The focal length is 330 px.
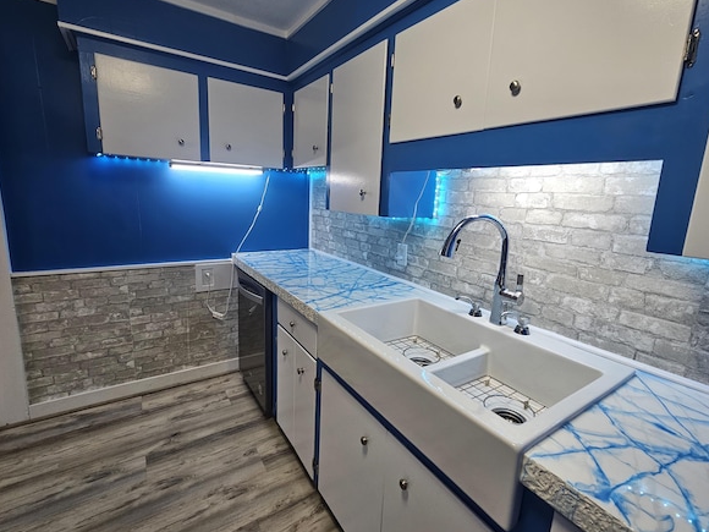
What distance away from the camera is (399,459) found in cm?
102

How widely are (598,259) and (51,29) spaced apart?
294 cm

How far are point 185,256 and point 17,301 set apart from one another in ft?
2.96

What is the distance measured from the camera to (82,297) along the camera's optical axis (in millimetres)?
2187

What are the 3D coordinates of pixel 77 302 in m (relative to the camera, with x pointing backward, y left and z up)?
(-2.18, 1.73, -0.23)

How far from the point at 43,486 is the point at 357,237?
207cm

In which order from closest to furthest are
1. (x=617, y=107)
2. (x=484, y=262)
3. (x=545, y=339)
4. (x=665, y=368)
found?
1. (x=617, y=107)
2. (x=665, y=368)
3. (x=545, y=339)
4. (x=484, y=262)

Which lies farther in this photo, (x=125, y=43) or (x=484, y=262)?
(x=125, y=43)

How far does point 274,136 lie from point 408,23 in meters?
1.34

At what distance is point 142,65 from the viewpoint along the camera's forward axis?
195 cm

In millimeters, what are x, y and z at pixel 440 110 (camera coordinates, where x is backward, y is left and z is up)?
(-1198, -317, 568)

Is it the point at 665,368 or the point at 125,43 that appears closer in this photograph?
the point at 665,368

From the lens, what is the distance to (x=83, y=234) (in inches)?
84.8

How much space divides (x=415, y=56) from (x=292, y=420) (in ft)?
5.95

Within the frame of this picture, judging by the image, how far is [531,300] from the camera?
1.28 meters

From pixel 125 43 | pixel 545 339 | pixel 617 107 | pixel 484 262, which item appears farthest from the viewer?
pixel 125 43

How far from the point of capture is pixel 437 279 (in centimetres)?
170

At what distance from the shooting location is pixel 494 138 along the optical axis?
1.04 m

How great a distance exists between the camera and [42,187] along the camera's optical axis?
6.64 ft

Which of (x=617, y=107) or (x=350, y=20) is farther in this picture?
(x=350, y=20)

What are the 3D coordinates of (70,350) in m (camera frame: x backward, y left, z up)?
(-2.20, 1.80, -0.53)

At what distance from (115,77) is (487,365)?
7.91ft

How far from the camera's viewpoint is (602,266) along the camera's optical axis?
1069mm
